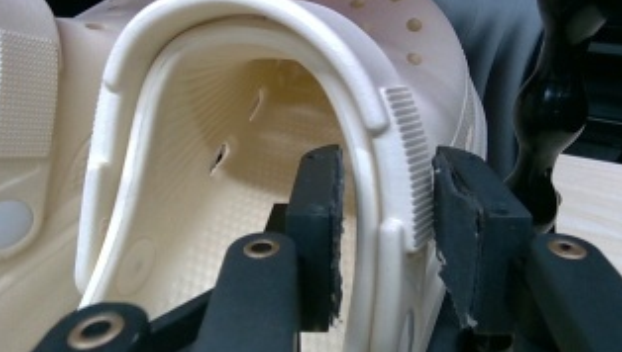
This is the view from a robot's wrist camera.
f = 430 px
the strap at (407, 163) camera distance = 91 millimeters.
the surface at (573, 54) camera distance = 87 millimeters.
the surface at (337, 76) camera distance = 101 millimeters.
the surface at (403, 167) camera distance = 91 millimeters.
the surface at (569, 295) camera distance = 58 millimeters.
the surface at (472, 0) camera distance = 257 millimeters.
